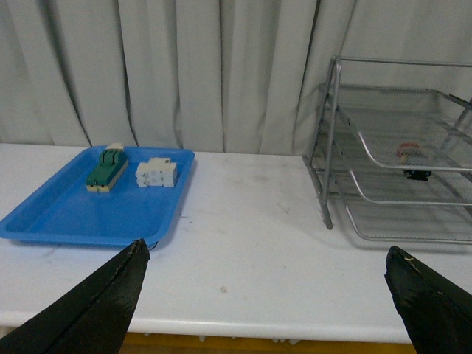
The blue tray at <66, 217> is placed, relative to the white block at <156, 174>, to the left in this shot.
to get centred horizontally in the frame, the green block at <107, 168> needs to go right.
